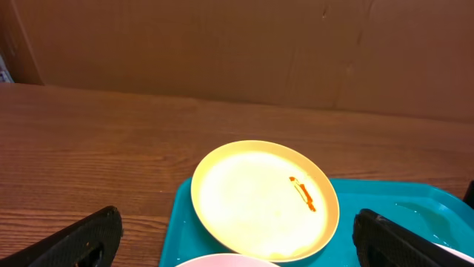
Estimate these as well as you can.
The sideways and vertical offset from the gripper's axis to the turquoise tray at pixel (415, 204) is 263 mm to the right and 176 mm down.
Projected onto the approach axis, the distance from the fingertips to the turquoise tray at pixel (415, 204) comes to 201 mm.
